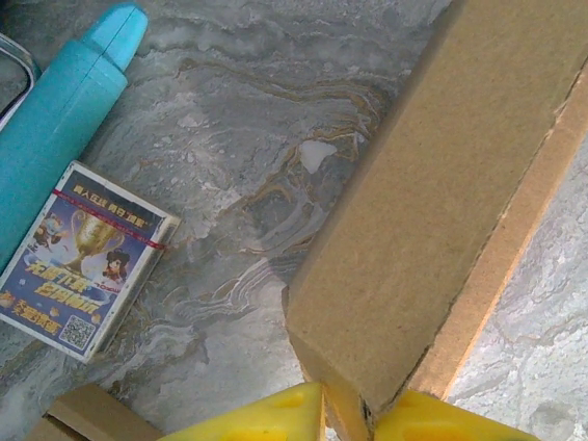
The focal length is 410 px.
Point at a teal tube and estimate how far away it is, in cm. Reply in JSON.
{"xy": [62, 99], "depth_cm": 20.1}
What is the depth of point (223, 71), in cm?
23.8
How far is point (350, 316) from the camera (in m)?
0.082
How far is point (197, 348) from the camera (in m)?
0.231
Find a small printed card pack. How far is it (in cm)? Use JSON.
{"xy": [84, 261], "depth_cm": 20.9}
